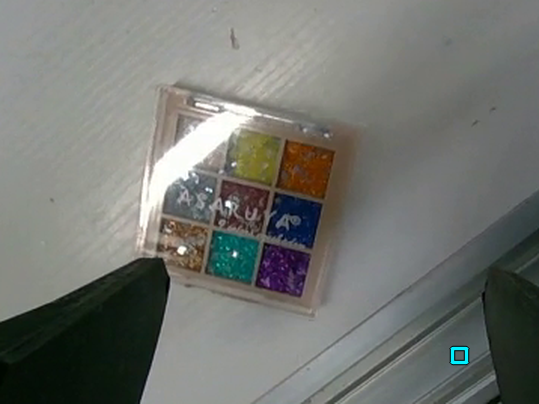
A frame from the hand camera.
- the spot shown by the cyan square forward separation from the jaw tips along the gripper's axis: 2.2 cm
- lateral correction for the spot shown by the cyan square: right
